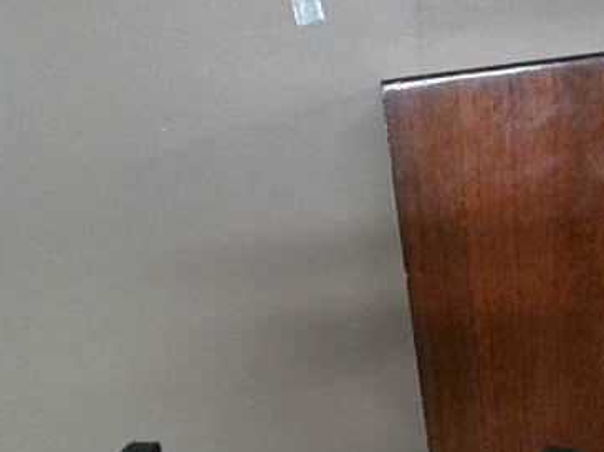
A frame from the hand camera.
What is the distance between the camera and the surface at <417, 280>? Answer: 37.2 cm
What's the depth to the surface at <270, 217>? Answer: 59.6 cm
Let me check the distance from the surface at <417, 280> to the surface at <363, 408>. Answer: 28.7 cm
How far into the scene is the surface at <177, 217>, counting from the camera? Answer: 60.8 cm
